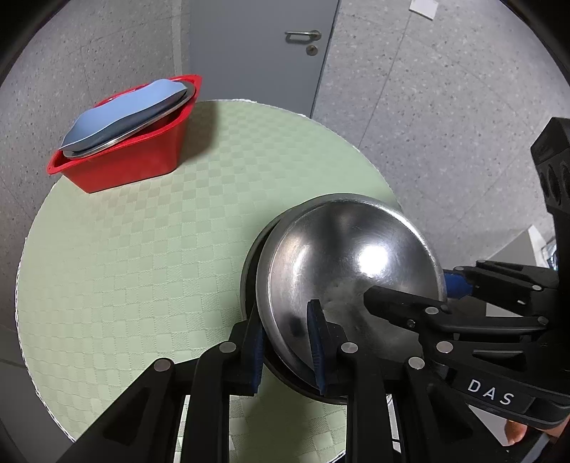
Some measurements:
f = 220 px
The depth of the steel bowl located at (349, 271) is 6.3 in.
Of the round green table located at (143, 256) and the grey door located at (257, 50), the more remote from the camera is the grey door.
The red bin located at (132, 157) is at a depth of 8.6 in.
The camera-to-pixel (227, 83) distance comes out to 42.6 in.
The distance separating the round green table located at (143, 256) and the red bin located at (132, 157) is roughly 4.8 in.
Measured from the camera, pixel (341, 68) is 27.2 in away.
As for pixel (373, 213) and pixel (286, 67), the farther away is pixel (286, 67).
